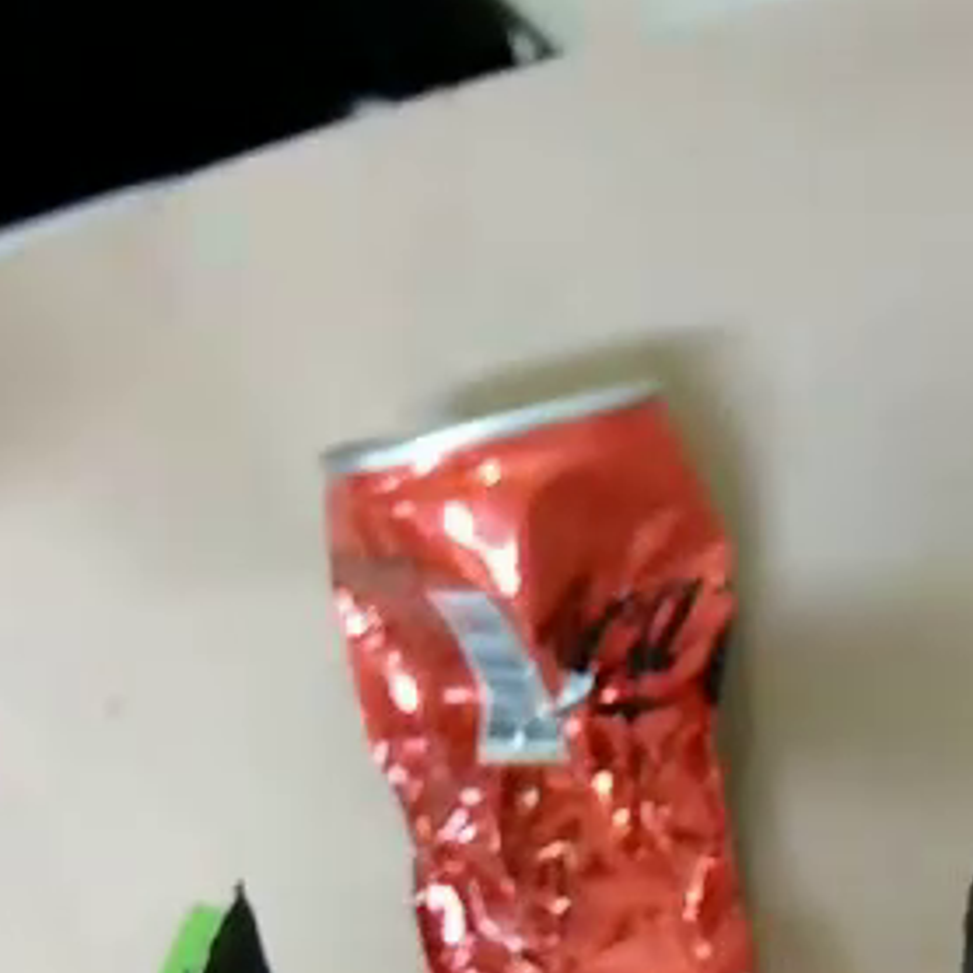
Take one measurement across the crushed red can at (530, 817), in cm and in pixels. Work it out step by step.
Real span: about 4.7 cm
Endpoints: (416, 842), (724, 776)
Apparent span = sqrt((724 - 416)^2 + (842 - 776)^2) = 315 px
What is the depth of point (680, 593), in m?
0.179
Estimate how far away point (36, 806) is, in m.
0.263
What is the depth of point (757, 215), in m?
0.188
